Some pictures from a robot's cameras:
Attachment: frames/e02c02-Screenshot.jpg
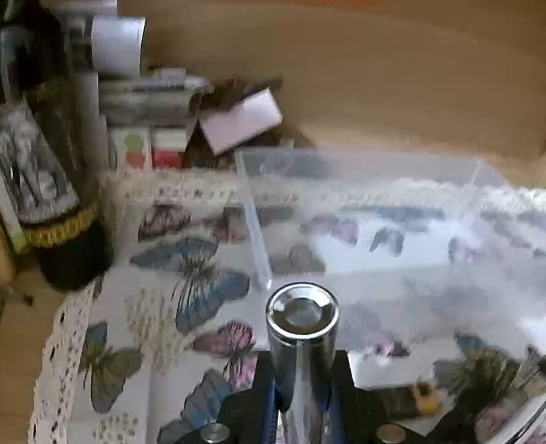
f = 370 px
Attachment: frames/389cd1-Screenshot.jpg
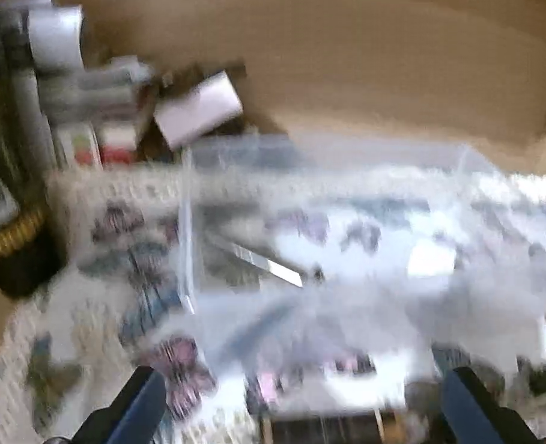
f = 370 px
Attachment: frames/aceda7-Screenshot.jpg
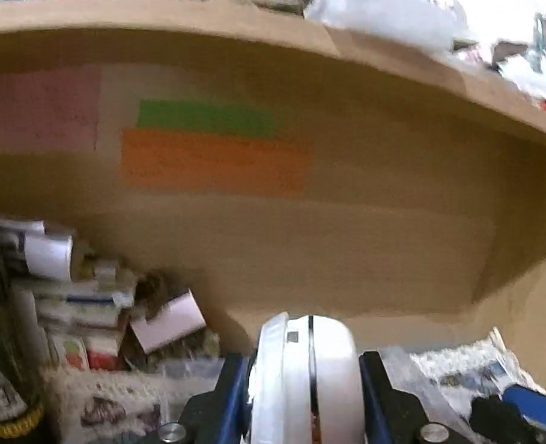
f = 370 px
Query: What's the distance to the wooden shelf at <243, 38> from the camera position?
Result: 15.3 cm.
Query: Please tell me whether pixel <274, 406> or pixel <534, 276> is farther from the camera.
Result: Pixel <534, 276>.
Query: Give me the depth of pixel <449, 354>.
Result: 45.8 cm.
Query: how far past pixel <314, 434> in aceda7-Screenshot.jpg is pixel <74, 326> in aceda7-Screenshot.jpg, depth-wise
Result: 19.7 cm.
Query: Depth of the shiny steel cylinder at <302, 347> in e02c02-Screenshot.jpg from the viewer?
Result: 7.6 cm.
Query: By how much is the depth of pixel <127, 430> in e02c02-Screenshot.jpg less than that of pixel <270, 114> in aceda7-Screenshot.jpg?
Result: 20.8 cm.
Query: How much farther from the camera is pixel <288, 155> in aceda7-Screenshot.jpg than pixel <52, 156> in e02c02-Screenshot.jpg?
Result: 18.8 cm.
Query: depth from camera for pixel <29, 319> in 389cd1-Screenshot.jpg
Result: 21.7 cm.
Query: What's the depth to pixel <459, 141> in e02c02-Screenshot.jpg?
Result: 45.6 cm.
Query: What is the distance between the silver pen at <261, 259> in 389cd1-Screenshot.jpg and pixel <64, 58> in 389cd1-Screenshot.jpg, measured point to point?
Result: 21.7 cm.
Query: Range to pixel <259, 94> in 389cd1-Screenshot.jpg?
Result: 37.6 cm.
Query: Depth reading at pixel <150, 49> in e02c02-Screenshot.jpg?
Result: 34.8 cm.
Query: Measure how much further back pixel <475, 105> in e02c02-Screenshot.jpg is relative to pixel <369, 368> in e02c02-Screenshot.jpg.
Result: 20.7 cm.
